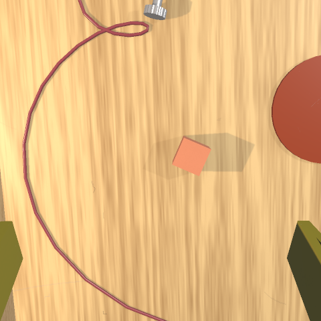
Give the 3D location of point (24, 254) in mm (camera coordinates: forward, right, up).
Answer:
(344, -135, -93)

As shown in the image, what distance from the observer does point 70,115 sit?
1.056 ft

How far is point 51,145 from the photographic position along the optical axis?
0.327 metres

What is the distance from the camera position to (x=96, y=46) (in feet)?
1.024

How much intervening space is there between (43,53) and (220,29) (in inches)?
6.30

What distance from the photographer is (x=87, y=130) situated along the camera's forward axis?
12.72 inches

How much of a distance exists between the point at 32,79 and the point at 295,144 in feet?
0.804

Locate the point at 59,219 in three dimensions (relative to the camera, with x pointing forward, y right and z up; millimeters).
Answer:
(337, -98, -57)

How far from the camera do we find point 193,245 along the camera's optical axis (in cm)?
33.4

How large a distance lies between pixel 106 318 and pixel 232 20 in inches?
12.07

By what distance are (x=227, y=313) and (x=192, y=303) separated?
0.035 meters

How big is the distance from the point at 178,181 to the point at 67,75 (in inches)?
5.52

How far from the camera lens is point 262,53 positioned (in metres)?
0.306

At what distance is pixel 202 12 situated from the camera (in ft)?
0.996

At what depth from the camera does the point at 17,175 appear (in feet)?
1.092

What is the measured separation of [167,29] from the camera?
307mm

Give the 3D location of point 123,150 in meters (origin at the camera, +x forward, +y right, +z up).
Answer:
(0.324, -0.035, 0.009)
